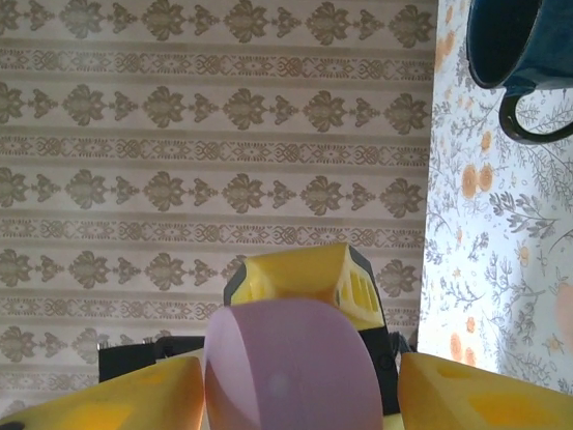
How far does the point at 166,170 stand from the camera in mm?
699

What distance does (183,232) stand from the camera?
709 mm

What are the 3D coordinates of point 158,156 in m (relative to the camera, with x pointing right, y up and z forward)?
(-0.219, 0.099, 0.697)

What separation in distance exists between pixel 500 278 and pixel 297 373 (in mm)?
373

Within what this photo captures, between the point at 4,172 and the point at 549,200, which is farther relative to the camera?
the point at 4,172

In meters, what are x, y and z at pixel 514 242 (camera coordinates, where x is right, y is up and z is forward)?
(0.209, -0.026, 0.363)

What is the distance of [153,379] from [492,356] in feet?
1.339

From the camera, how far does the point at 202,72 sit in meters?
0.681

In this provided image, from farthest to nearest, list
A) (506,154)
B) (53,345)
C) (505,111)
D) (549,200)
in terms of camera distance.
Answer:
(53,345) > (506,154) > (549,200) > (505,111)

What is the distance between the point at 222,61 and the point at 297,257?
0.628 meters

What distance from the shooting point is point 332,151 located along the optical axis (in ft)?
2.262

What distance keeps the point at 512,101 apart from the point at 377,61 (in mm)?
481

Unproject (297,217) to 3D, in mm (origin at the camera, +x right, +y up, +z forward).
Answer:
(20, -4, 702)

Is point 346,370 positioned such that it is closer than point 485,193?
Yes

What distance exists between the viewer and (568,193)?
29.1 centimetres

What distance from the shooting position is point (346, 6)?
665 millimetres

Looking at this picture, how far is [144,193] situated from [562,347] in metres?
0.625

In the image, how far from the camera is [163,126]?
69.1cm

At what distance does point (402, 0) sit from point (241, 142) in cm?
35.3

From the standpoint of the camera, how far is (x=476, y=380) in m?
0.074

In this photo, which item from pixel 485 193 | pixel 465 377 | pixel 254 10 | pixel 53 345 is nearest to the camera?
pixel 465 377

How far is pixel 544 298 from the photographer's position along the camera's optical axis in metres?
0.315

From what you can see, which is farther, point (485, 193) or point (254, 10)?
point (254, 10)
